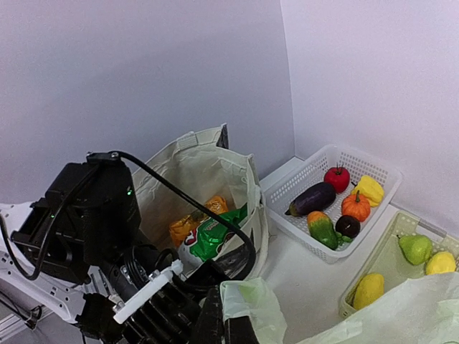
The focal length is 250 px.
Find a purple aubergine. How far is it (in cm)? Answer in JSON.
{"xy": [314, 198], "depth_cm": 61.5}
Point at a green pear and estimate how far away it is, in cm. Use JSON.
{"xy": [412, 248], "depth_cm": 43.1}
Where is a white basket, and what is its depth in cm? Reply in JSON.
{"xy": [295, 171], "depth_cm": 65.9}
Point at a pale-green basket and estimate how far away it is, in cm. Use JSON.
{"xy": [376, 252], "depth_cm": 45.4}
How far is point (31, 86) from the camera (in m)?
0.34
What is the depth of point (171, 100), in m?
0.54
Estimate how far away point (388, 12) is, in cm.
38.7
